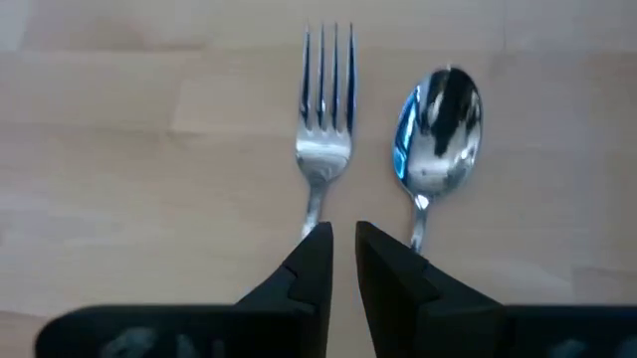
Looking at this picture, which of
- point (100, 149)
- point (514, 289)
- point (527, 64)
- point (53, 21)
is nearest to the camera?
point (514, 289)

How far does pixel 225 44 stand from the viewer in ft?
0.588

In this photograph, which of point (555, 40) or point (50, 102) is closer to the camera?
point (555, 40)

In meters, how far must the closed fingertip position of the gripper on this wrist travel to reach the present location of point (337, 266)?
0.038

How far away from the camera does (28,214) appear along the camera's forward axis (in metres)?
0.170

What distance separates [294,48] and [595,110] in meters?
0.146

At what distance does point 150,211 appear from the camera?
161 millimetres

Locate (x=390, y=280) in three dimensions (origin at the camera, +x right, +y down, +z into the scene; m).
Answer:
(0.016, 0.023, 0.072)

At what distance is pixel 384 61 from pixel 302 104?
0.048 m

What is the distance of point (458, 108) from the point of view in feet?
0.443

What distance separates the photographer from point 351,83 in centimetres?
16.0

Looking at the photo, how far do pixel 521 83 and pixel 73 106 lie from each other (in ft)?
0.784

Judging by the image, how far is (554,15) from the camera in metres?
0.158

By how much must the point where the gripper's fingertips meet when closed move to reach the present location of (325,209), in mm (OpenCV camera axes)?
(-6, -4, 40)

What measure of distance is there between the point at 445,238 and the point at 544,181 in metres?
0.050

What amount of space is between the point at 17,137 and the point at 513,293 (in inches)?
10.52

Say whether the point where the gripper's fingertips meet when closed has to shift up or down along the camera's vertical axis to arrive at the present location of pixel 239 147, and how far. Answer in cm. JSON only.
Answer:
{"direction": "up", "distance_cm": 3.4}

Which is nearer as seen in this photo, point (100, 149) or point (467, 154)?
point (467, 154)

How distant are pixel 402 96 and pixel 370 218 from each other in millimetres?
62

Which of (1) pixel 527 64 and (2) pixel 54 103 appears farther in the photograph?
(2) pixel 54 103

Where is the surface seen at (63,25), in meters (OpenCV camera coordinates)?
(-0.159, -0.096, 0.200)

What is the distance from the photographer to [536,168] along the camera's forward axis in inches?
5.56

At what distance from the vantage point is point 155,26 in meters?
0.189

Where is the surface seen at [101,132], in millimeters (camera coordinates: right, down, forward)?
(-119, -25, 176)

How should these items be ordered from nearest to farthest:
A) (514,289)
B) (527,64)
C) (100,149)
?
(514,289) → (527,64) → (100,149)

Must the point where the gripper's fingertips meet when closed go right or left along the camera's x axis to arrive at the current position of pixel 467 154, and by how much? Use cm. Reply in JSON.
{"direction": "right", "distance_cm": 5.3}

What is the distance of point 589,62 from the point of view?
0.149 metres
